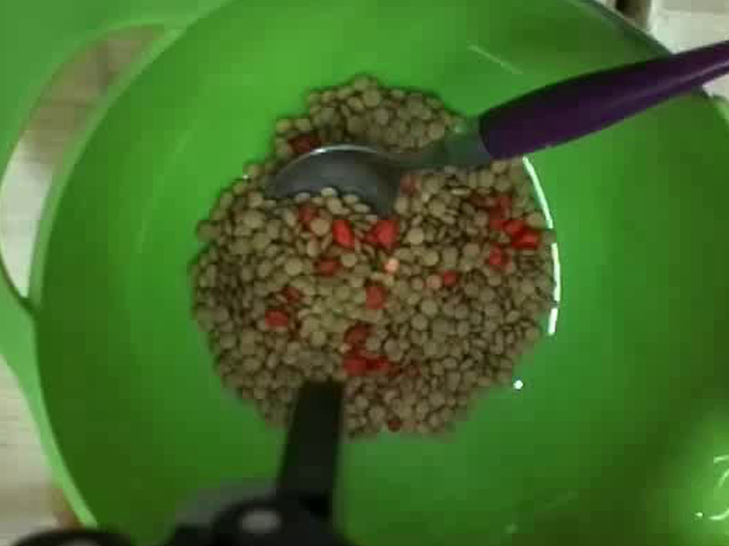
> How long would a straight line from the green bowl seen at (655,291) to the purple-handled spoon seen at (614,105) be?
They're about 8.4 cm apart.
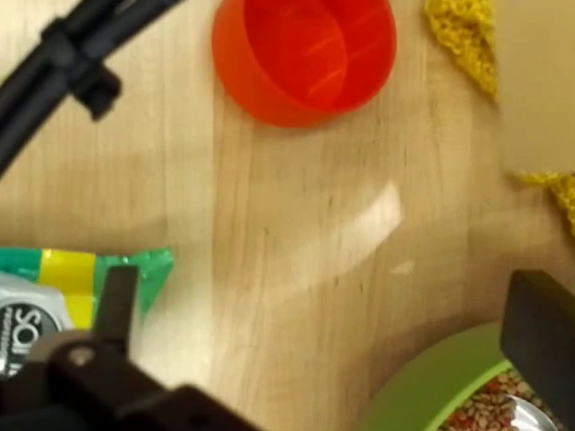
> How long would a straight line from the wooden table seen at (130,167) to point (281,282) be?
They're about 9.1 cm apart.
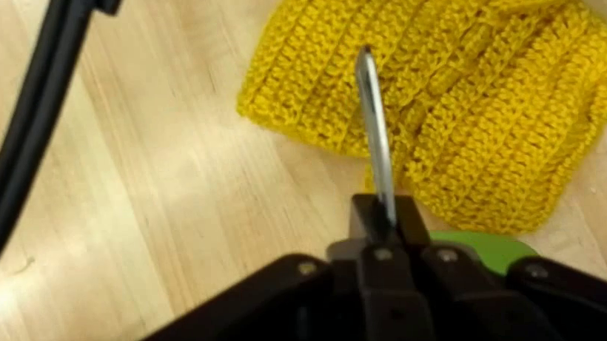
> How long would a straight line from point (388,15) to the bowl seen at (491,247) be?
They're about 13.5 cm apart.
